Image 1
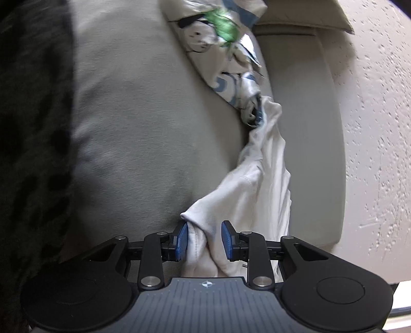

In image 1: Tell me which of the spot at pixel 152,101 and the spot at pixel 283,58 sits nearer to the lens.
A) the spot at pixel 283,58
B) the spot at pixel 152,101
B) the spot at pixel 152,101
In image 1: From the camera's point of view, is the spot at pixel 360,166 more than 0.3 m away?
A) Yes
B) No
A) Yes
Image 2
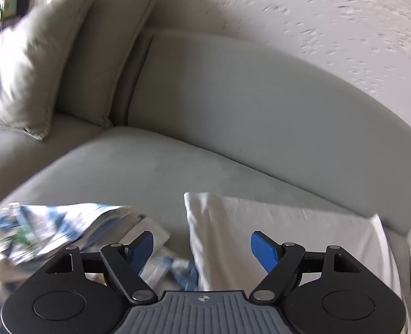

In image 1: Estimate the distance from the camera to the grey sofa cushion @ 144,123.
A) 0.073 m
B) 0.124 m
B) 0.124 m
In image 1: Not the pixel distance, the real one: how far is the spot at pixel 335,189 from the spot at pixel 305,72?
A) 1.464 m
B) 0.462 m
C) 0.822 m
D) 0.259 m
B) 0.462 m
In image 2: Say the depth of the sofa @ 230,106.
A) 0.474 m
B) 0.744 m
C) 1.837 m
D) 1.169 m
A) 0.474 m
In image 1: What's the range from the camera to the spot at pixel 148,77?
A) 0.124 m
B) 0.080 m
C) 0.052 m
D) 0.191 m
A) 0.124 m
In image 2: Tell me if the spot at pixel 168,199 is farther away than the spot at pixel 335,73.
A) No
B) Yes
A) No
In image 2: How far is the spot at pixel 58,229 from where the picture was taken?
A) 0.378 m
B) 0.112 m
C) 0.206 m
C) 0.206 m
